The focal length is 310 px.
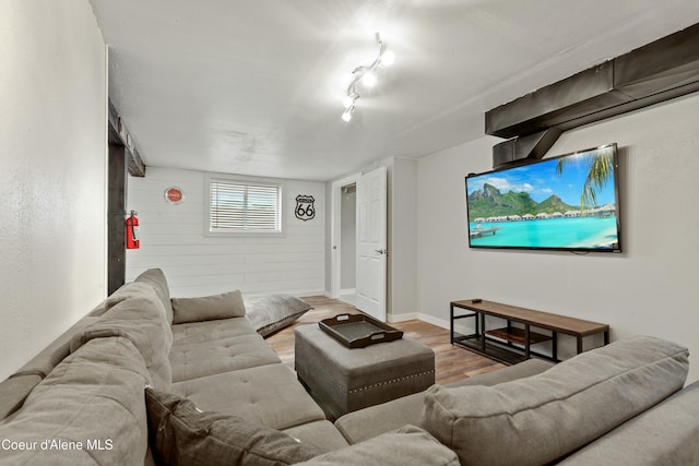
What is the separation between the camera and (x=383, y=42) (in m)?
1.84

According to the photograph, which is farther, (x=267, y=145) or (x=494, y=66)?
(x=267, y=145)

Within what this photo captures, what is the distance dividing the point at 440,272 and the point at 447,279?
14 cm

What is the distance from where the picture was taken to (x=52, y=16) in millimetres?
1124

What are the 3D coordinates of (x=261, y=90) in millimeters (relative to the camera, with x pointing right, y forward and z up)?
(-686, 2455, 1116)

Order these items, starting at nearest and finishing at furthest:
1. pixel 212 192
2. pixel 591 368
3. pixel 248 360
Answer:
pixel 591 368 → pixel 248 360 → pixel 212 192

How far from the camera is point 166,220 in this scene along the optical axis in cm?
511

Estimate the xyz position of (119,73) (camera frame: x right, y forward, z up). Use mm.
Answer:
(-1610, 2203, 1117)

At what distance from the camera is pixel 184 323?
2.65 meters

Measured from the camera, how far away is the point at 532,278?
9.89ft

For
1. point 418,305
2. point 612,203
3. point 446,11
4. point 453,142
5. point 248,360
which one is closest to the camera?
point 446,11

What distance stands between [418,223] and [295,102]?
98.8 inches

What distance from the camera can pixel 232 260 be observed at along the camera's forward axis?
5586 millimetres

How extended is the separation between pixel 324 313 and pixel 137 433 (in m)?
4.18

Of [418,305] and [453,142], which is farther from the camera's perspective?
[418,305]

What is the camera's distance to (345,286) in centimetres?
676

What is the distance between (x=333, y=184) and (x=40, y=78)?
5067mm

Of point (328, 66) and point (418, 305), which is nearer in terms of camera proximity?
point (328, 66)

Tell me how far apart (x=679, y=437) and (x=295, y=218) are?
5.78 meters

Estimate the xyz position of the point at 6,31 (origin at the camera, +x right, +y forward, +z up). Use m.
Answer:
(-0.91, 0.84, 0.54)

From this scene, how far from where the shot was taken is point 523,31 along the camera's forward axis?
1749mm

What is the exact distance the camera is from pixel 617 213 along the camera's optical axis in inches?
92.5

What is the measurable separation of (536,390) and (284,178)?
18.6ft
